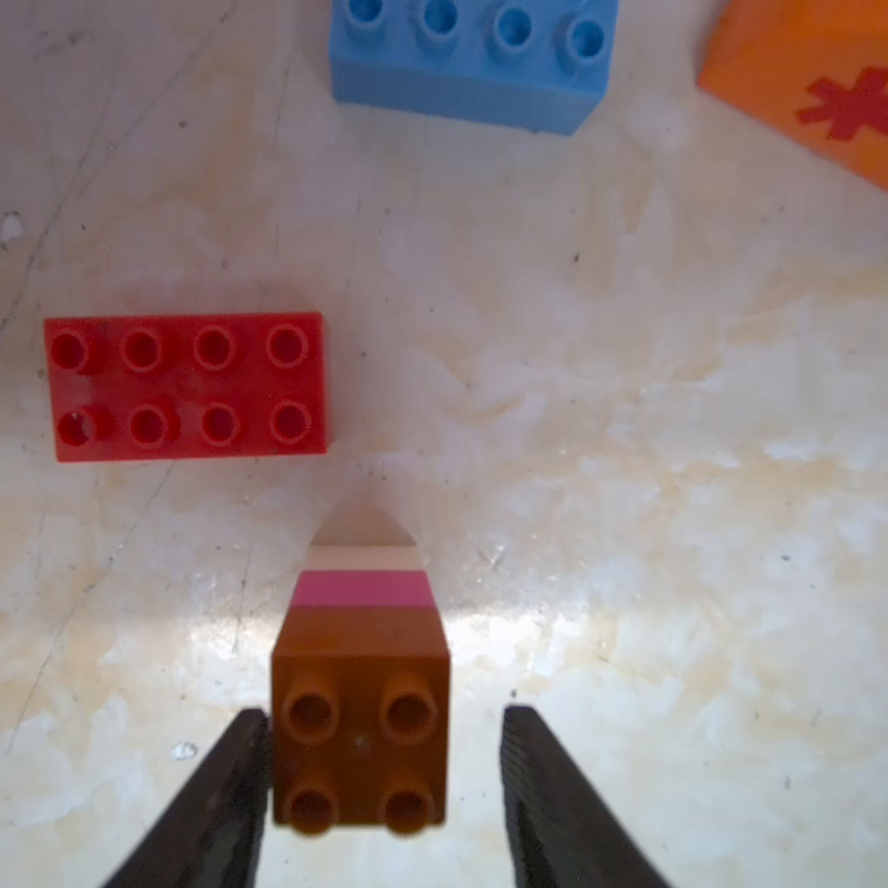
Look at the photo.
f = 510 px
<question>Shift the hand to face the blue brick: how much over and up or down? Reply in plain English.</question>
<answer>Move the gripper 2.4 cm to the right and 10.9 cm up.</answer>
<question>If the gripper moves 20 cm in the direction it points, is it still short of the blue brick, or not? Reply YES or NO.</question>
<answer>NO</answer>
